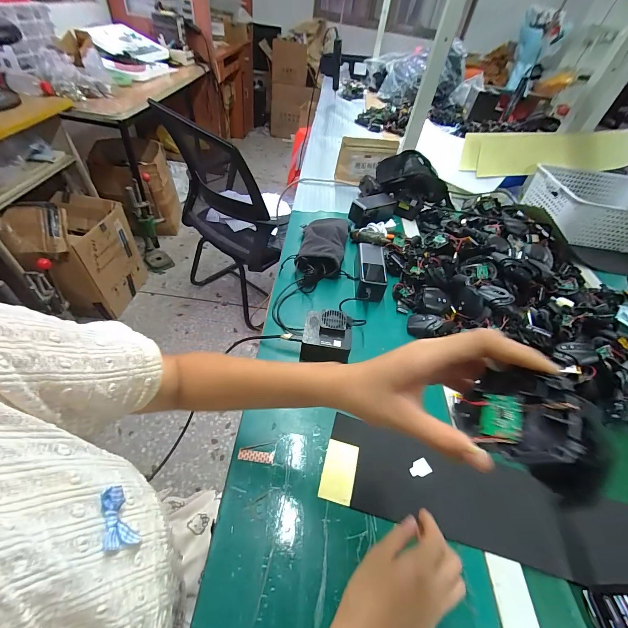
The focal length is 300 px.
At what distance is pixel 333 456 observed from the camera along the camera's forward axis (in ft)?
1.300

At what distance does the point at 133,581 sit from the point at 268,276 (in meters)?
1.530

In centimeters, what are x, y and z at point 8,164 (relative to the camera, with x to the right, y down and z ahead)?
(-102.3, -50.1, 101.3)

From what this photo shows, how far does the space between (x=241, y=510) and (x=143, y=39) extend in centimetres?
223.8

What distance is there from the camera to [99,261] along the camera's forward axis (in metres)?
1.197

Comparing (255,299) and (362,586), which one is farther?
(255,299)

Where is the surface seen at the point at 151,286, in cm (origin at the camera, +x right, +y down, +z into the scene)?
(-79.3, -13.4, 147.8)

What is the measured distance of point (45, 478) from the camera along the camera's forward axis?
0.543 feet

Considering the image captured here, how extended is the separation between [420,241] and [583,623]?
63.9 cm

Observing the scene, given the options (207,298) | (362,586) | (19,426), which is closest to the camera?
(19,426)

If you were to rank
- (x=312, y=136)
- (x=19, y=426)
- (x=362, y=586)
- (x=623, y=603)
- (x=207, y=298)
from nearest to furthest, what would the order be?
(x=19, y=426) → (x=362, y=586) → (x=623, y=603) → (x=312, y=136) → (x=207, y=298)

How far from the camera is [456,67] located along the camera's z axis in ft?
5.449

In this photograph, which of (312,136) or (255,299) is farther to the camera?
(255,299)

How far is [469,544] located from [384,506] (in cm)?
10.1

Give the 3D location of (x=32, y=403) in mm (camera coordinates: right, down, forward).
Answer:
(-170, 54, 182)

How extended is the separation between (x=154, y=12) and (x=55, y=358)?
237.5 centimetres

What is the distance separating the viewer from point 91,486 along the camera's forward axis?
0.604 feet

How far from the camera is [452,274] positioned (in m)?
0.624

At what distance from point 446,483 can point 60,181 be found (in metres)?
1.764

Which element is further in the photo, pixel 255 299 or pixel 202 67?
pixel 202 67

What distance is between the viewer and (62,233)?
41.25 inches

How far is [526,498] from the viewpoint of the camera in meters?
0.397

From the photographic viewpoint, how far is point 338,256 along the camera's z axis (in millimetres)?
601
